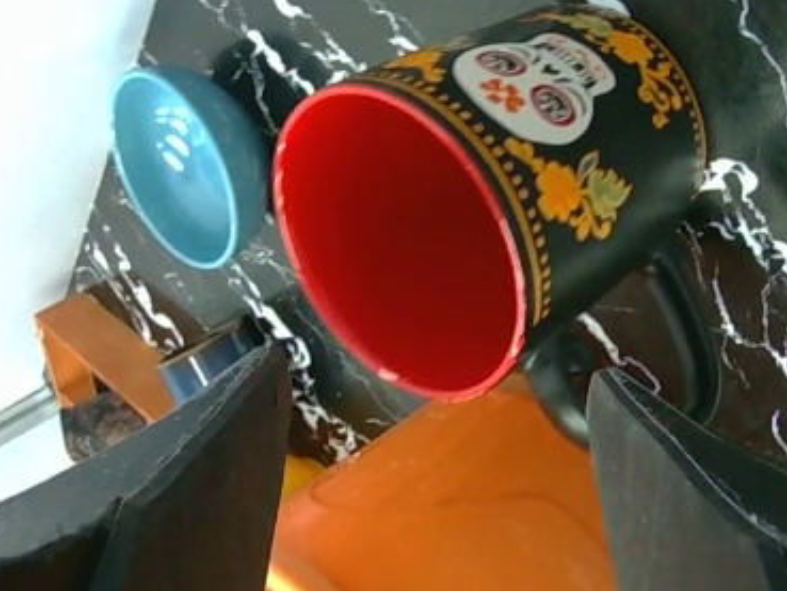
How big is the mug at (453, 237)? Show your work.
True span: about 14.2 cm
Endpoints: (389, 381), (559, 4)
Span in pixels = sqrt((559 - 389)^2 + (381 - 4)^2) = 414 px
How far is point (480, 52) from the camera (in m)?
0.250
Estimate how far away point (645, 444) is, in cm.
10.9
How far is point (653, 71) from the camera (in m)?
0.276
